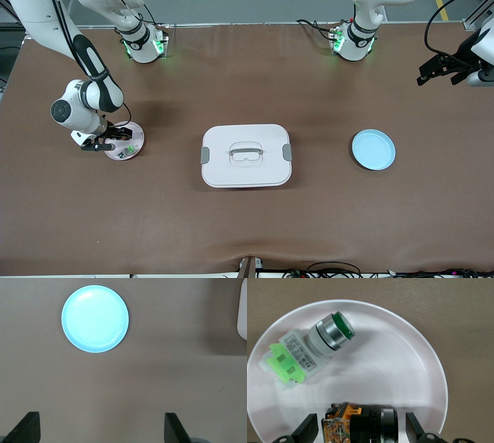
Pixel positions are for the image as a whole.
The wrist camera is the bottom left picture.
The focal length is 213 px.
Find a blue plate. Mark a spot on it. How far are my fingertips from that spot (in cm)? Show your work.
Where the fingertips would meet: pixel (102, 425), depth: about 16.4 cm
Blue plate: pixel (95, 319), depth: about 60.1 cm
Ahead = object depth - fingertip depth = 60.1 - 16.4 = 43.7 cm
Right of the fingertips: about -4.5 cm
Down from the fingertips: about -13.5 cm
Total distance = sqrt(ahead^2 + right^2 + down^2) = sqrt(43.7^2 + (-4.5)^2 + (-13.5)^2) = 46.0 cm
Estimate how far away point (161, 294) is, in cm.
59.5
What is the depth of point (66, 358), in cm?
62.3
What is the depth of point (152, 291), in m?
0.593
